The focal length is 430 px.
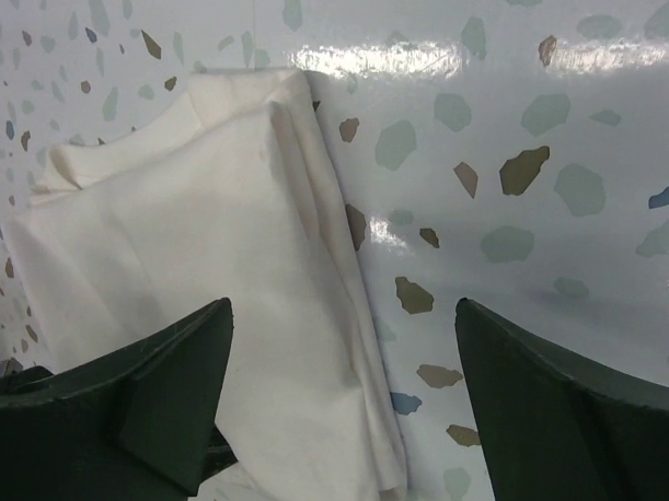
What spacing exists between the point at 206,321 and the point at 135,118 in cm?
18.3

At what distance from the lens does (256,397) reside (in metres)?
0.223

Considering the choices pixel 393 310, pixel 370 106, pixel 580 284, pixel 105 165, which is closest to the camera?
pixel 580 284

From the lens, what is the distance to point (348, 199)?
0.191 meters

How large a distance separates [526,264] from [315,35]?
124 mm

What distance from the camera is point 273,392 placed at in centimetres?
21.7

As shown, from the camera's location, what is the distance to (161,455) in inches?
3.65

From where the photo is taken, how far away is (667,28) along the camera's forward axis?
120 millimetres

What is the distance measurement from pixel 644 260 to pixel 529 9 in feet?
0.295

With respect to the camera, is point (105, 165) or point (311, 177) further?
point (105, 165)

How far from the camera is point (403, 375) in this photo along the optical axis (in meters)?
0.201

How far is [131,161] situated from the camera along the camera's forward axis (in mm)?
263

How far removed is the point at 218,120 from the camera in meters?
0.209

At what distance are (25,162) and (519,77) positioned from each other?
14.15 inches

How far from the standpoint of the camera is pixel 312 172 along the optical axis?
0.598 feet

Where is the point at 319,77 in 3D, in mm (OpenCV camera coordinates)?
(-6, -73, 183)

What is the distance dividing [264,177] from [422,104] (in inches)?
2.62

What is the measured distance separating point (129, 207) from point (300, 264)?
11.5cm

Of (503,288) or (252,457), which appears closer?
(503,288)

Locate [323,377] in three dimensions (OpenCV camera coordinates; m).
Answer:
(-0.005, 0.059, 0.200)

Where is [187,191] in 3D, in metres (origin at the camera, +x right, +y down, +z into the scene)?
(-0.067, -0.027, 0.198)

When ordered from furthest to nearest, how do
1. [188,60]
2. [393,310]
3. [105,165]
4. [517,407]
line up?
1. [105,165]
2. [188,60]
3. [393,310]
4. [517,407]

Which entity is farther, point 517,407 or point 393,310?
point 393,310
